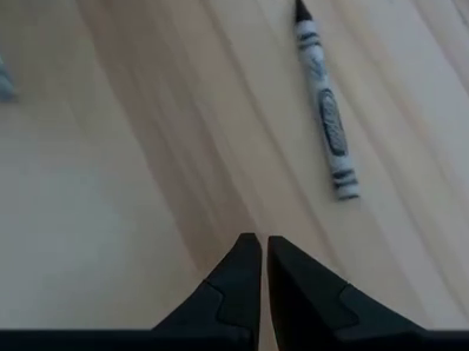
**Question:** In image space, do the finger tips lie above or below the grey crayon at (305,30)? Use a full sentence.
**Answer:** In the shot, the finger tips are below the grey crayon at (305,30).

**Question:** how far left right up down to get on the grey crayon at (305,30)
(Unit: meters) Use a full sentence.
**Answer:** In its own frame, the gripper should go toward the grey crayon at (305,30) by 0.022 meters to the right and 0.060 meters up.

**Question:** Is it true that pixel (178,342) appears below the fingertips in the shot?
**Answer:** Yes.

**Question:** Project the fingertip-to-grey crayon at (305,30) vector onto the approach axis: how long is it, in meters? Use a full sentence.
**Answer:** In the gripper's forward direction, the gap from the tips to the grey crayon at (305,30) measures 0.083 meters.

